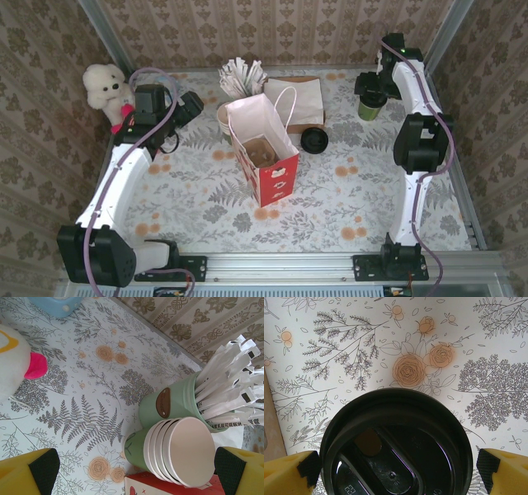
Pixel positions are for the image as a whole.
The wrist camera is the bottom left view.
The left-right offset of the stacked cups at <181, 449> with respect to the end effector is seven centimetres right.
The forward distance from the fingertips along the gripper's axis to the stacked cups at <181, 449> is eleven centimetres.
